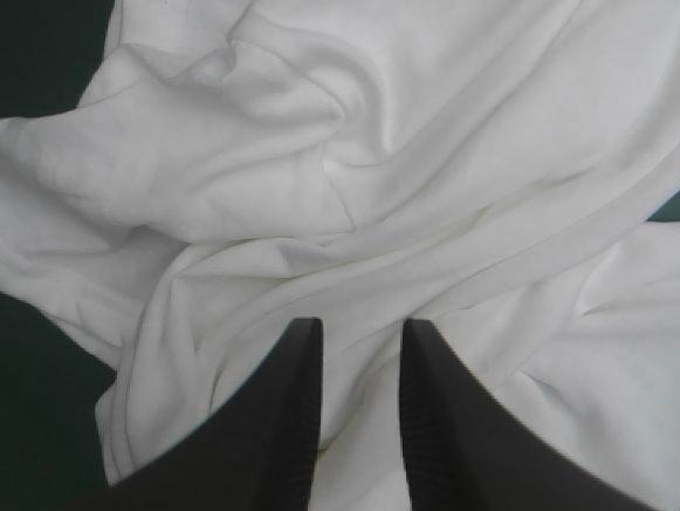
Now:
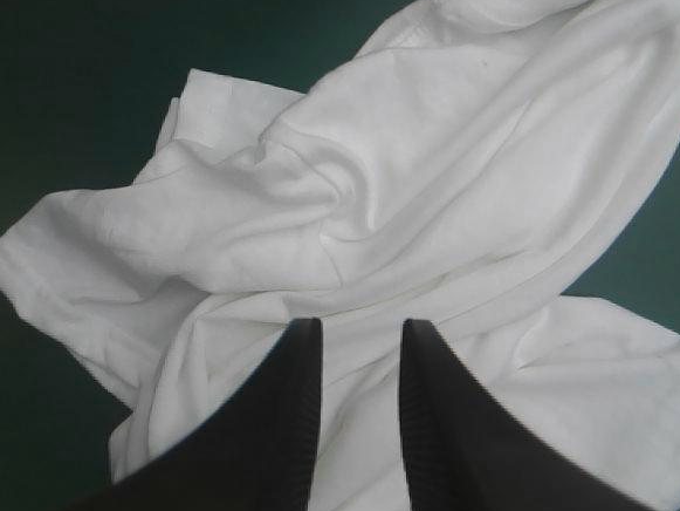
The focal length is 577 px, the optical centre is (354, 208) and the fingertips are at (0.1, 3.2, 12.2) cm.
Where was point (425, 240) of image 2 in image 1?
[460, 165]
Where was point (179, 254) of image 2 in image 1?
[143, 199]
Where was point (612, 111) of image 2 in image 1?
out of view
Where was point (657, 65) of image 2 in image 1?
out of view
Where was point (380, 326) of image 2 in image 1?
[404, 278]
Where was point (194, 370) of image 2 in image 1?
[177, 341]
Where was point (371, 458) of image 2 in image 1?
[393, 443]
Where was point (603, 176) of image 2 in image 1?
out of view
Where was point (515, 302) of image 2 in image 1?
[581, 240]
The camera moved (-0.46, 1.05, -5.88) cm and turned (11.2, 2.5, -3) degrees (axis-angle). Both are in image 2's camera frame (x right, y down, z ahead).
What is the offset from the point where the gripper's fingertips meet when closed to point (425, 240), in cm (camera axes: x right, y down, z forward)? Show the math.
In image 1: (460, 165)
Lens distortion: small
With the camera's turn undone = (460, 165) rotated by (-11.2, -2.5, 3) degrees = (434, 283)
Shift in y = 283 - 240 = 43 px
Pixels from centre = 283 - 208 = 75 px
Depth = (focal length * move down - pixels from centre * move ahead) / shift = (577 * 1.05 - 75 * (-5.88)) / 43 = (605.85 - (-441)) / 43 = 1046.85 / 43 = 24.3 cm
Right of the camera = (x - centre x) * depth / focal length = (425 - 354) * 24.3 / 577 = 3.0 cm
Down from the camera = (y - centre y) * depth / focal length = (240 - 208) * 24.3 / 577 = 1.3 cm
Offset = (right, down, depth) - fingertips = (3.0, 1.3, 24.3) - (0.1, 3.2, 12.2) = (2.9, -1.9, 12.1) cm
Between the fingers? no
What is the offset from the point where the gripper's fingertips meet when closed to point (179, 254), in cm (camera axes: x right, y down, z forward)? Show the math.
In image 1: (143, 199)
Lens distortion: small
With the camera's turn undone = (143, 199) rotated by (-11.2, -2.5, 3) degrees = (108, 302)
Shift in x = 108 - 179 = -71 px
Pixels from centre = 108 - 354 = -246 px
Depth = (focal length * move right - pixels from centre * move ahead) / shift = (577 * (-0.46) - (-246) * (-5.88)) / (-71) = (-265.42 - 1446.48) / (-71) = -1711.9 / (-71) = 24.1 cm
Right of the camera = (x - centre x) * depth / focal length = (179 - 354) * 24.1 / 577 = -7.3 cm
Down from the camera = (y - centre y) * depth / focal length = (254 - 208) * 24.1 / 577 = 1.9 cm
Offset = (right, down, depth) - fingertips = (-7.3, 1.9, 24.1) - (0.1, 3.2, 12.2) = (-7.4, -1.3, 11.9) cm
Between the fingers? no
